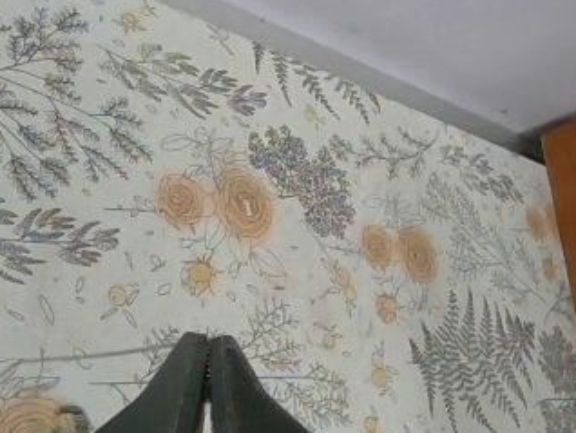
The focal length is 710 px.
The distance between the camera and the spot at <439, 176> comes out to twenty inches.
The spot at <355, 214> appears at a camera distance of seventeen inches.
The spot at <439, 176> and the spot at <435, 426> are seven inches apart.
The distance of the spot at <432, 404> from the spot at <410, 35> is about ten inches.
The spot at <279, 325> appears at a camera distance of fourteen inches.
